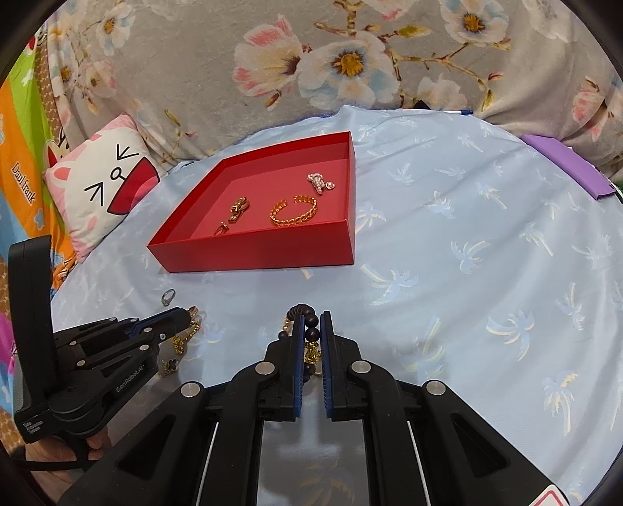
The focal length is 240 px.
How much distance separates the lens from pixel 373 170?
32.6cm

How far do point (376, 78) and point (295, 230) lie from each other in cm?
45.8

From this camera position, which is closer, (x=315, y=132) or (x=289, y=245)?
(x=289, y=245)

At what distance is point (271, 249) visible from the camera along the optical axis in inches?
8.46

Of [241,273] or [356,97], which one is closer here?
[241,273]

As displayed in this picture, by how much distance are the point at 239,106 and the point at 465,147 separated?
51.1 centimetres

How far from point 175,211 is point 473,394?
38.0 centimetres

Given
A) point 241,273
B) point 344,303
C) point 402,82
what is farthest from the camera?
point 402,82

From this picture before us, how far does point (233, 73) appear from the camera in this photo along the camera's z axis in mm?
409

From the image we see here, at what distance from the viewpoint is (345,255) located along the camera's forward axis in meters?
0.208

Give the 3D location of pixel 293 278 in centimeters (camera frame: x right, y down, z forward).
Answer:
(-1.8, 1.5, 22.1)

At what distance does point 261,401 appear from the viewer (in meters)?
0.063

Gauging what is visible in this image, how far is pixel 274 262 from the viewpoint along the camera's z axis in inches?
9.03

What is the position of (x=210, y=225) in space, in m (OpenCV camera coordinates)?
(-0.152, -0.054, 0.332)

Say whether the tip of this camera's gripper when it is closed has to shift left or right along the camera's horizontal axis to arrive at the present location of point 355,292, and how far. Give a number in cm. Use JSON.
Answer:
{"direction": "right", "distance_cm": 3.4}

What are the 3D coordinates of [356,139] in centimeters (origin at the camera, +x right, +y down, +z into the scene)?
(8.0, -22.4, 39.9)

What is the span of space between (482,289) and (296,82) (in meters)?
0.538

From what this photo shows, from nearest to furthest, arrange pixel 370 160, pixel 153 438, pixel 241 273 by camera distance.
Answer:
pixel 153 438 → pixel 241 273 → pixel 370 160

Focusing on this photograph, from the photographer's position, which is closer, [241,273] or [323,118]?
[241,273]

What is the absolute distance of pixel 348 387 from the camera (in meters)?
0.068

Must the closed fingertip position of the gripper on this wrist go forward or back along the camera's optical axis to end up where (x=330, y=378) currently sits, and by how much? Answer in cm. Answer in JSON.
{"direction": "back", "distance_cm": 5.7}

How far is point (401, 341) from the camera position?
0.504 feet

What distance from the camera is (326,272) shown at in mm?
218

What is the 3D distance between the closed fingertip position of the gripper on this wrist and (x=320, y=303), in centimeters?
6.7

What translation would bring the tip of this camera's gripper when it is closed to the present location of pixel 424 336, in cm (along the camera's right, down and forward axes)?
(7.7, 1.6, 2.2)

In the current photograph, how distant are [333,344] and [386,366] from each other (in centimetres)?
7.8

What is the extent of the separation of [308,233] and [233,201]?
0.734 feet
